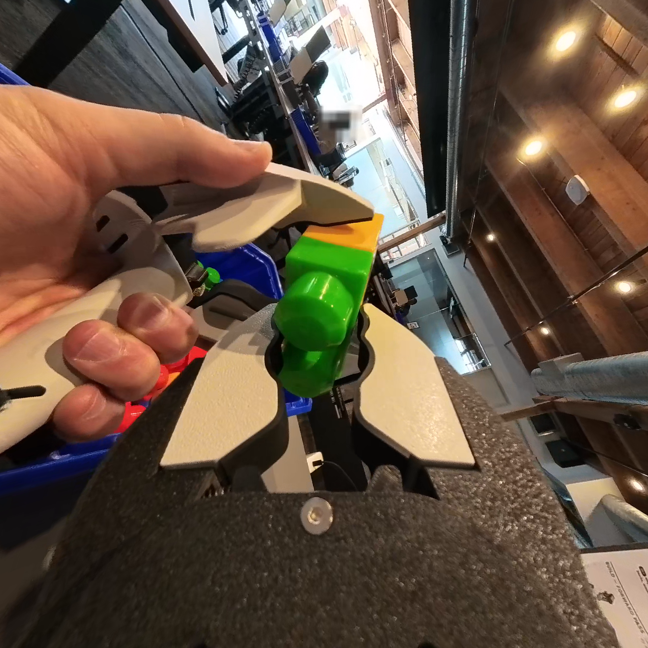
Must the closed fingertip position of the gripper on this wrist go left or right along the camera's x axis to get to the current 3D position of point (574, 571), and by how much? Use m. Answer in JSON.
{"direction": "right", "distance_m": 0.045}

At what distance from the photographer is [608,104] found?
2.579m

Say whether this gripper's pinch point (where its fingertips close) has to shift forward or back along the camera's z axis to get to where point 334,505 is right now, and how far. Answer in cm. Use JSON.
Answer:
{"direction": "back", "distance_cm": 9.3}

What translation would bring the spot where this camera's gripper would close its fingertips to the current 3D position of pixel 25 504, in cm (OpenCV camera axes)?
(-20.8, 13.5, 4.7)

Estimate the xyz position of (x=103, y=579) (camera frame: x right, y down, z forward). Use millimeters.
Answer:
(-35, 40, 43)

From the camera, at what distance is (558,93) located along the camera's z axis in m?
2.972

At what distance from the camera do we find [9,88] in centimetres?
7.0

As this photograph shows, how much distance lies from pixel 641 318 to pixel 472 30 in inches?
150.29

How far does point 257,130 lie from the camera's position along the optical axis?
344.3cm

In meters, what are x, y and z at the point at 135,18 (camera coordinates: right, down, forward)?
(-1.517, -2.452, 2.184)

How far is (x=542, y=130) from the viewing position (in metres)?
2.961

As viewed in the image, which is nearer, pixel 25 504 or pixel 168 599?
pixel 168 599

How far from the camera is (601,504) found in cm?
482.8

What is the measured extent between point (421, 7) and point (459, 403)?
16.003 ft

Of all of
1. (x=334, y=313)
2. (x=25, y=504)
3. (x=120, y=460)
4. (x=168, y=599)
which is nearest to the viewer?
(x=168, y=599)

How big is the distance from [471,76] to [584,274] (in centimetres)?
308.2

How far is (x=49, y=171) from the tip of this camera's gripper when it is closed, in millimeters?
106

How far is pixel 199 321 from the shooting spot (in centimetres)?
15.3

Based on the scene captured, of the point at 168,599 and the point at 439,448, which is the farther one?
the point at 439,448

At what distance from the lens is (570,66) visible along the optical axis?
2.773 meters

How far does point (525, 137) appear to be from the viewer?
12.015 feet

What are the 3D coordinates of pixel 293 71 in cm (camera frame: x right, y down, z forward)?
(-31.0, -253.2, 272.9)

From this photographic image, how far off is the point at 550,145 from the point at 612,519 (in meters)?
6.143

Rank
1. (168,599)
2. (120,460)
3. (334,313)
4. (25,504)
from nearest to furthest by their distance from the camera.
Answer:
(168,599) → (120,460) → (334,313) → (25,504)

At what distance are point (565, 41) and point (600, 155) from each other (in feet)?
3.562

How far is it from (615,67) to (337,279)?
4082 millimetres

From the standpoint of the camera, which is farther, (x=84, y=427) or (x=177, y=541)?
(x=84, y=427)
